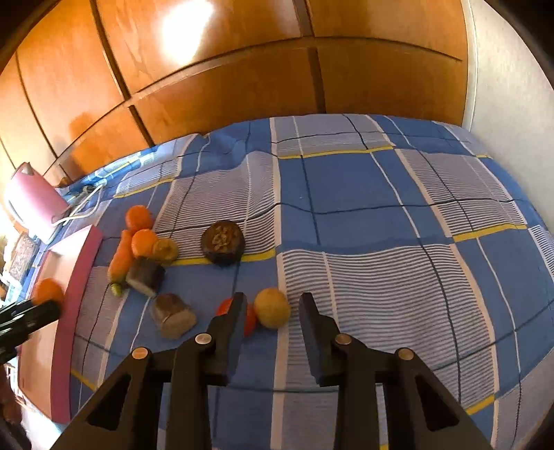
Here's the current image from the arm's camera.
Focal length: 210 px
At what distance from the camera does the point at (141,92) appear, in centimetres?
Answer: 30.8cm
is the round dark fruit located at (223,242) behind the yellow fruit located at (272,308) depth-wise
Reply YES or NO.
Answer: YES
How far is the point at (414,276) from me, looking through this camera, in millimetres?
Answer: 141mm
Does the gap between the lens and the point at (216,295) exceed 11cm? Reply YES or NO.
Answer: YES
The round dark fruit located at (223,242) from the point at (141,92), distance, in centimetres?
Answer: 42.2cm
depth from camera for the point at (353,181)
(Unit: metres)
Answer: 0.223m
